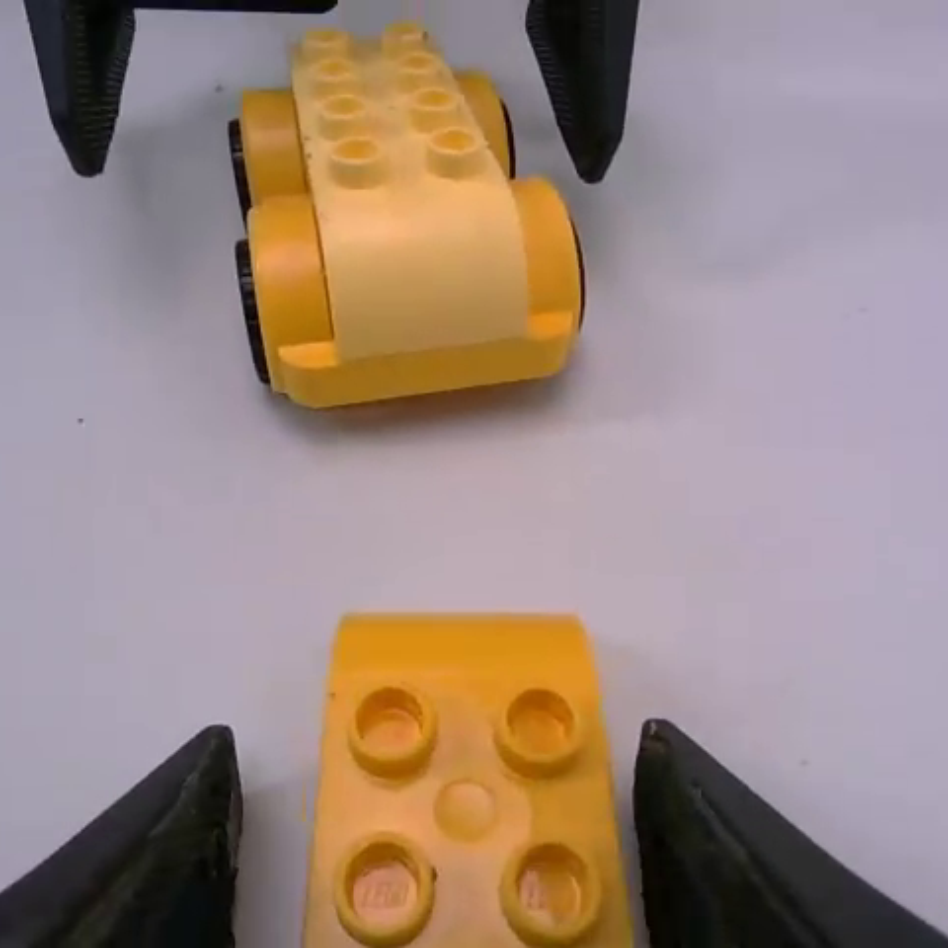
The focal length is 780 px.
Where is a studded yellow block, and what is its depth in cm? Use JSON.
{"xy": [465, 824], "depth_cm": 8.1}
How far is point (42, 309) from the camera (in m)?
0.170
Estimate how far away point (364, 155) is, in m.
0.133
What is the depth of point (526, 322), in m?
0.131
